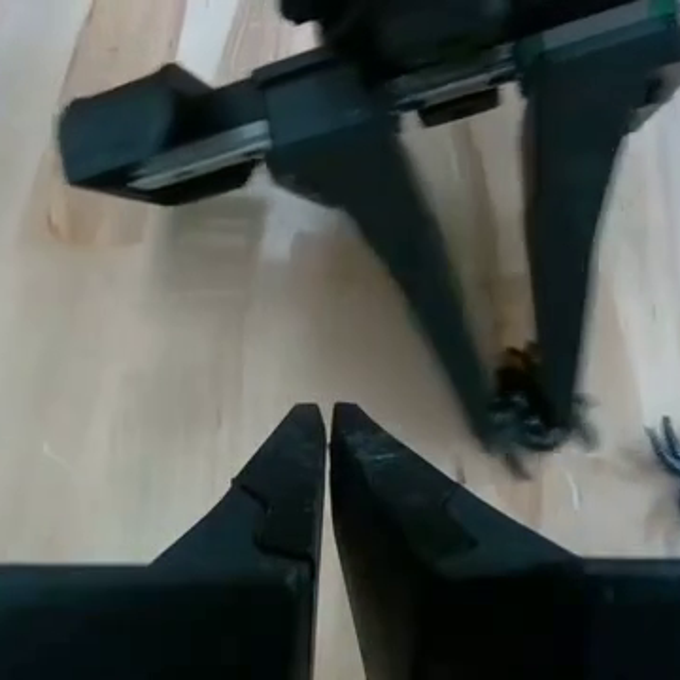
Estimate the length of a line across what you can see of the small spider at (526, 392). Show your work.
Actual span: about 2.6 cm
Endpoints: (506, 352), (554, 448)
Span in pixels = sqrt((554 - 506)^2 + (448 - 352)^2) = 107 px
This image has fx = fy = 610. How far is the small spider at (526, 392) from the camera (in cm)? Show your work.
Depth = focal length * actual span / span in pixels = 610 * 2.6 / 107 = 14.8 cm
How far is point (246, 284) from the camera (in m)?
0.175
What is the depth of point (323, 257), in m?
0.176
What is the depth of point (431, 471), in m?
0.079
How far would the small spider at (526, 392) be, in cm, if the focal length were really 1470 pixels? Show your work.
Depth = focal length * actual span / span in pixels = 1470 * 2.6 / 107 = 35.7 cm
